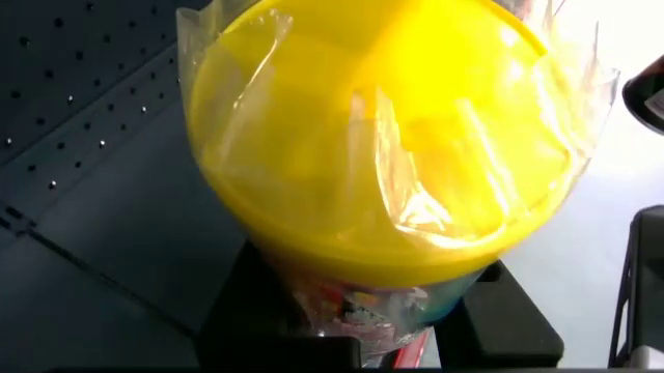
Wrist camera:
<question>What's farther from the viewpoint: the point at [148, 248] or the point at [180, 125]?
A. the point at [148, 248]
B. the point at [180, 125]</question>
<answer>B</answer>
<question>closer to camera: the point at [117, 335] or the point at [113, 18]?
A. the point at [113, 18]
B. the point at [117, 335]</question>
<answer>B</answer>
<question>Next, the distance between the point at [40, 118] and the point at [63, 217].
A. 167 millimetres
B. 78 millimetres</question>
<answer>B</answer>
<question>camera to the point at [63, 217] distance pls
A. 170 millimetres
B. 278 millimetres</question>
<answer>B</answer>
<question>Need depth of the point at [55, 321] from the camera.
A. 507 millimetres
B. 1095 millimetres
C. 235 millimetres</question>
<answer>C</answer>
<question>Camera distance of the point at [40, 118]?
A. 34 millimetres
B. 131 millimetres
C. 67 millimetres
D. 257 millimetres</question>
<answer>D</answer>
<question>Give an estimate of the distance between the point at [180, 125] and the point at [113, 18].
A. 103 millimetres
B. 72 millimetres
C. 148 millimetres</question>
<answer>A</answer>
